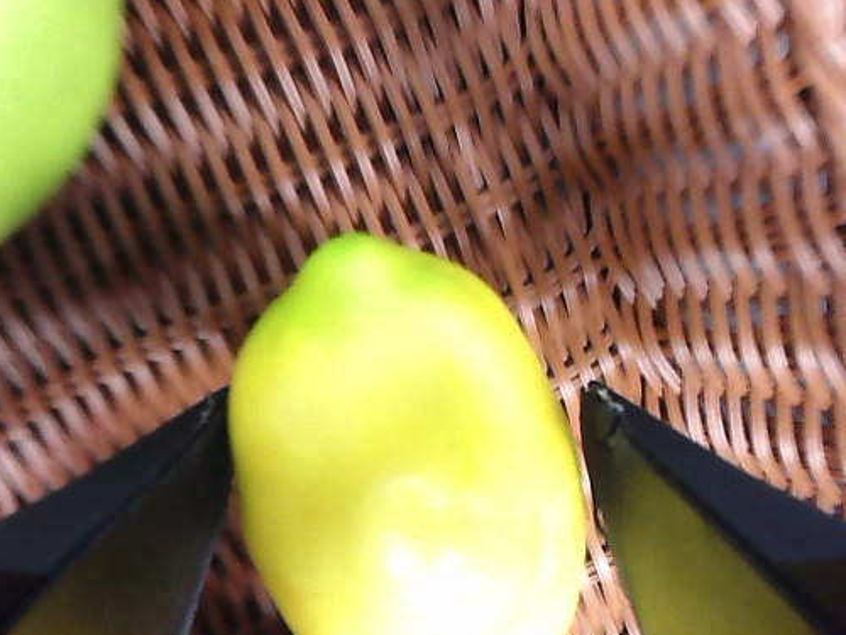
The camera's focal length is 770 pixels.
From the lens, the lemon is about 10.7 centimetres away.
